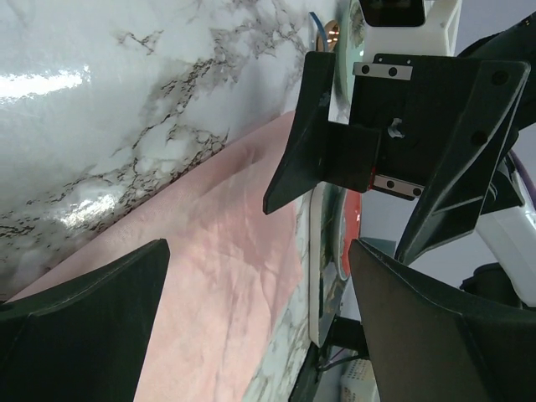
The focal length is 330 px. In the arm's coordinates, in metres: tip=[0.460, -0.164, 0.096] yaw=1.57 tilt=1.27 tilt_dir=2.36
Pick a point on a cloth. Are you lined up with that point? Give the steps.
Cloth: at (233, 276)
Spot straight below the gripper: (134, 232)
Gap right in the image: about 0.113 m
Gap up in the image: about -0.063 m
Image right, in the arm's axes = (cos(yaw), sin(yaw)) = (cos(1.57), sin(1.57)) = (0.001, 1.000)
Image up, in the arm's axes = (-sin(yaw), cos(yaw)) = (-1.000, 0.001)
Move = gap right * image right + gap up * image up = 0.113 * (0.001, 1.000) + (-0.063) * (-1.000, 0.001) = (0.063, 0.113) m
New position = tip + move = (0.460, -0.164) + (0.063, 0.113) = (0.523, -0.051) m
Length of the move = sqrt(0.063^2 + 0.113^2) = 0.129 m
Lined up (within 0.02 m)? 0.129 >= 0.02, so no
